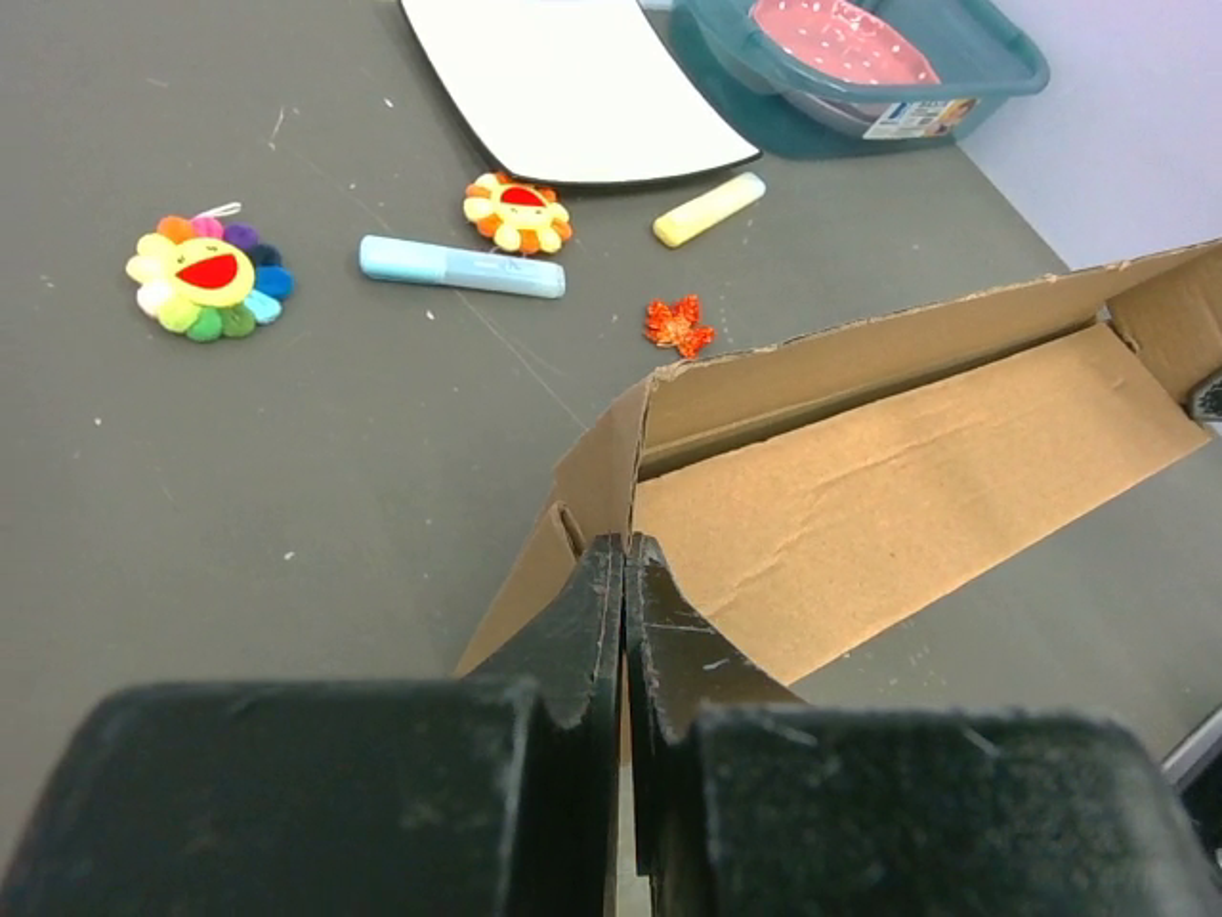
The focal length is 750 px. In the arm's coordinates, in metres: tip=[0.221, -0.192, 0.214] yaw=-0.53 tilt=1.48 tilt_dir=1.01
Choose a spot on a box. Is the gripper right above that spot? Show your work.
Box: at (829, 478)
Spot straight below the gripper: (625, 555)
Error right in the image ≈ 0.070 m
Error up in the image ≈ 0.049 m
Image right, in the arm's axes = (cos(yaw), sin(yaw)) = (cos(-0.53), sin(-0.53)) = (0.863, -0.506)
Image up, in the arm's axes = (-sin(yaw), cos(yaw)) = (0.506, 0.863)
Move = error right × image right + error up × image up = 0.070 × (0.863, -0.506) + 0.049 × (0.506, 0.863) = (0.085, 0.007) m
Target = tip + move = (0.221, -0.192) + (0.085, 0.007) = (0.306, -0.185) m
Distance to move = √(0.085² + 0.007²) = 0.085 m
Lined up (within 0.02 m)? 0.085 ≥ 0.02, so no
